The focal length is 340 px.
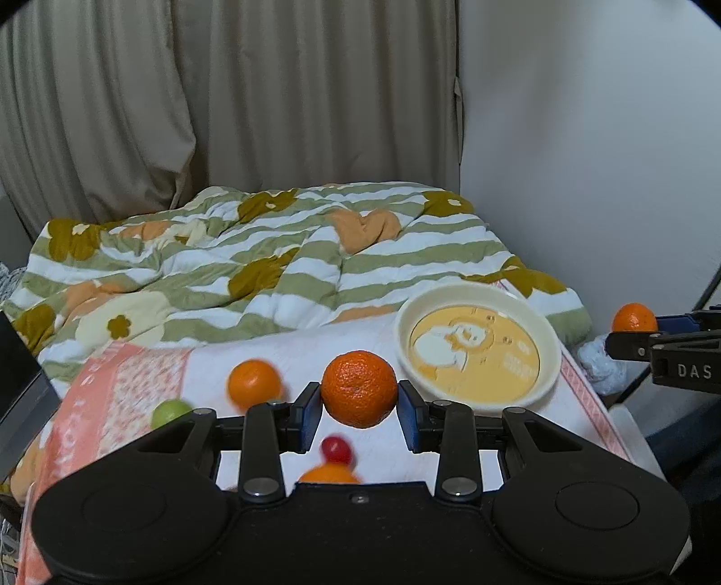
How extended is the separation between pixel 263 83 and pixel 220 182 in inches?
18.38

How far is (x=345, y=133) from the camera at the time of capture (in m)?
1.283

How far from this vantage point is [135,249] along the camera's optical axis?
88.1 centimetres

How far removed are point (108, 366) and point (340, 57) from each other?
1.310 metres

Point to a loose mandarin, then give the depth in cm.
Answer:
(253,384), 31.0 cm

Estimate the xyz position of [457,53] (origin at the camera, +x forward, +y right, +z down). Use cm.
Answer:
(104.3, 40.2, -108.0)

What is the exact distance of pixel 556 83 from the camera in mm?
658

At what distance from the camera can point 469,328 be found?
1.353 ft

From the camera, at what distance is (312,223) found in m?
1.000

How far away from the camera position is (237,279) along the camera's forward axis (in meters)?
0.797

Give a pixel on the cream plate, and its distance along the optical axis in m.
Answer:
(550,342), 0.359 m

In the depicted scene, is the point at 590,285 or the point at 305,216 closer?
the point at 590,285

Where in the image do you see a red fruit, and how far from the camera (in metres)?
[336,449], 0.276 metres

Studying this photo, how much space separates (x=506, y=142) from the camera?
97.8cm

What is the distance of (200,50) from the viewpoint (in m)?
0.888

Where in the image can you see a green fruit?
(170, 414)

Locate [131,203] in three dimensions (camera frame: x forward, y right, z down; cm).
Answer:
(112.0, -96.0, -46.4)

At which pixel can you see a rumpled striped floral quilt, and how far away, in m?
(280, 252), 0.896 m

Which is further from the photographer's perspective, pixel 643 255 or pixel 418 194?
pixel 418 194

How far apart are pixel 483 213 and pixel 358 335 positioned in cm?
106.2

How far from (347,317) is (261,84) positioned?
106.2cm
